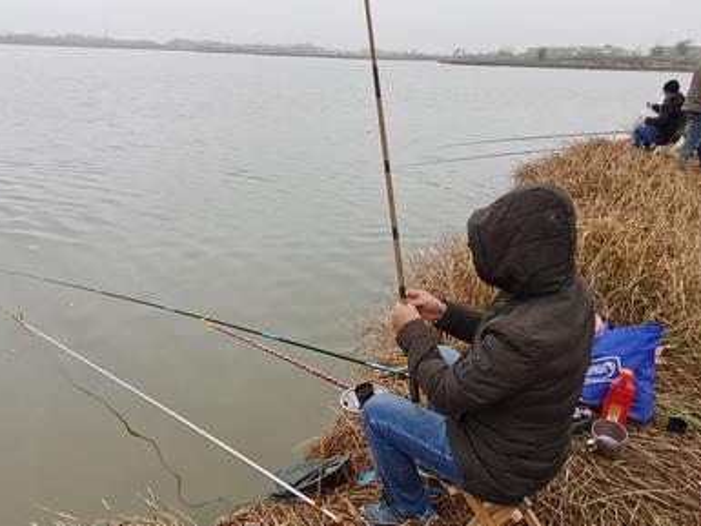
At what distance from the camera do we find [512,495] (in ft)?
7.82

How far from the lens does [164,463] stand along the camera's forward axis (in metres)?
4.64

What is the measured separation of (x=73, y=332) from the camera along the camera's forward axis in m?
6.39

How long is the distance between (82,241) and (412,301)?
738 cm

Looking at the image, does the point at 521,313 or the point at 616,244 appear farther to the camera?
the point at 616,244

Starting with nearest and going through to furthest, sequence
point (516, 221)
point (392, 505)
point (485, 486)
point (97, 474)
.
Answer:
point (516, 221) < point (485, 486) < point (392, 505) < point (97, 474)

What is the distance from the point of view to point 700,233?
20.2 feet

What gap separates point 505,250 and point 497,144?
659 inches

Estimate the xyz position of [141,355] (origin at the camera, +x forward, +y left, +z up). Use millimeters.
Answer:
(6017, 1953, -870)

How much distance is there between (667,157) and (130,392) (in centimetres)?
932

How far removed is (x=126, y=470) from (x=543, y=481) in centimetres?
327

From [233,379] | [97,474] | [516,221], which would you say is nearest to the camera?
[516,221]

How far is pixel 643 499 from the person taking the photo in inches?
126

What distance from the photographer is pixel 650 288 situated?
484 cm

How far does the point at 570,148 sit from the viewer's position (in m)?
12.8

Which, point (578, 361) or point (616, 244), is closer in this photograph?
point (578, 361)

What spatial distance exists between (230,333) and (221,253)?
2.72 meters

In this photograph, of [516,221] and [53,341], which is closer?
[516,221]

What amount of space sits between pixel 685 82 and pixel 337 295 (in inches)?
2116

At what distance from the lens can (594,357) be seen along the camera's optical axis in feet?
12.3

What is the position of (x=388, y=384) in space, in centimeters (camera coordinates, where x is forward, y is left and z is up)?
(450, -28, -87)

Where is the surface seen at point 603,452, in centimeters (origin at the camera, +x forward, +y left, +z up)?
(342, -139, -104)

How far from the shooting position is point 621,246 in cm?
500
